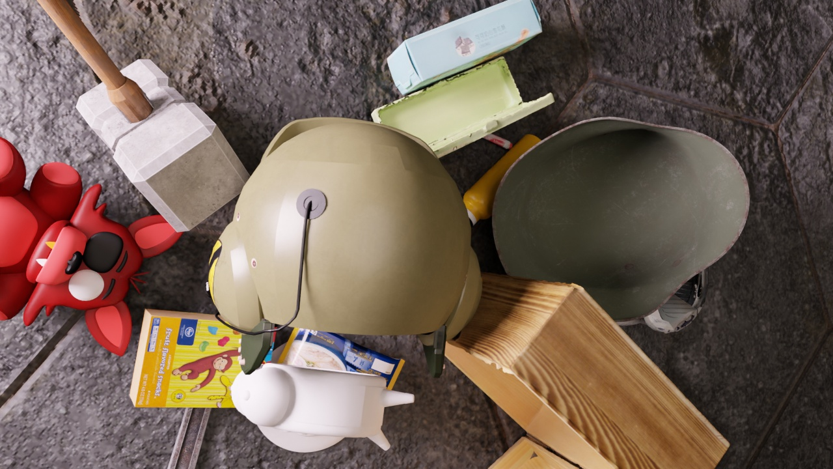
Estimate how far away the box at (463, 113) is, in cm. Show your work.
Edges: (372, 118), (553, 98)
True size ~ 21.2 cm
Size in the image = sqrt((553 - 372)**2 + (118 - 98)**2) = 182 px
Focal length ~ 600 px
Depth = focal length * true size / size in the image = 600 * 21.2 / 182 = 69.9 cm
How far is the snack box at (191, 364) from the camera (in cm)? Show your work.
Edges: (133, 368), (240, 368)
True size ~ 11.1 cm
Size in the image = 240 - 133 = 107 px
Depth = focal length * true size / size in the image = 600 * 11.1 / 107 = 62.2 cm
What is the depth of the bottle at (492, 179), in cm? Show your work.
Edges: (529, 134), (471, 223)
True size ~ 13.2 cm
Size in the image = sqrt((529 - 471)**2 + (223 - 134)**2) = 106 px
Depth = focal length * true size / size in the image = 600 * 13.2 / 106 = 74.7 cm
